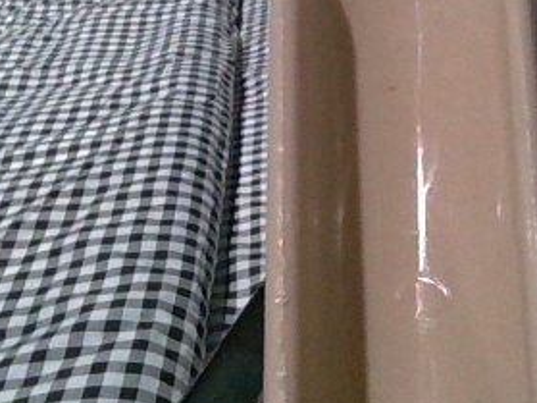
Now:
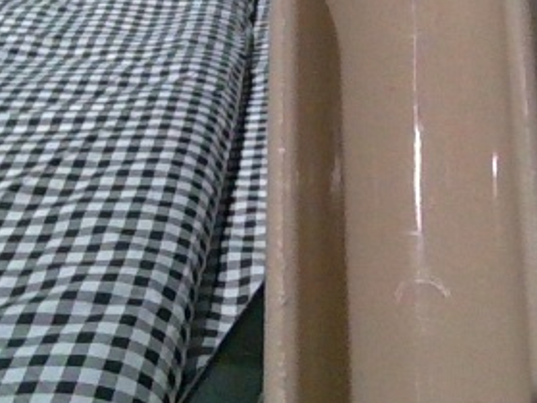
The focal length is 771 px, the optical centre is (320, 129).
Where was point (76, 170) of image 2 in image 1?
[75, 199]
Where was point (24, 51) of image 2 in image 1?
[13, 85]
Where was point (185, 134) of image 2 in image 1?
[180, 148]
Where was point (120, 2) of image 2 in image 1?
[104, 24]
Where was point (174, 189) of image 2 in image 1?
[174, 206]
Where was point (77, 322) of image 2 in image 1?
[90, 353]
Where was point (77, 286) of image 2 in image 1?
[87, 316]
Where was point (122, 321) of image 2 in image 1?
[134, 346]
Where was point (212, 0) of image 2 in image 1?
[196, 10]
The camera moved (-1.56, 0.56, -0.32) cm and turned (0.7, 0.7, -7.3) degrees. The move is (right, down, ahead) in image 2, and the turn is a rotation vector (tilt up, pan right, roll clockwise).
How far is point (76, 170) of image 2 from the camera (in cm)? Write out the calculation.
In image 1: (75, 199)
Lens distortion: small
Corrected for the turn = (75, 199) rotated by (-0.7, -0.7, 7.3) degrees = (57, 176)
Shift in x = 57 - 76 = -19 px
Pixels from centre = 57 - 320 = -263 px
Depth = (focal length * move right - pixels from centre * move ahead) / shift = (771 * (-1.56) - (-263) * (-0.32)) / (-19) = (-1202.76 - 84.16) / (-19) = -1286.92 / (-19) = 67.7 cm
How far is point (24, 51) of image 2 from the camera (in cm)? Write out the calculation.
In image 1: (13, 85)
Lens distortion: small
Corrected for the turn = (13, 85) rotated by (-0.7, -0.7, 7.3) degrees = (10, 55)
Shift in x = 10 - 24 = -14 px
Pixels from centre = 10 - 320 = -310 px
Depth = (focal length * move right - pixels from centre * move ahead) / shift = (771 * (-1.56) - (-310) * (-0.32)) / (-14) = (-1202.76 - 99.2) / (-14) = -1301.96 / (-14) = 93.0 cm
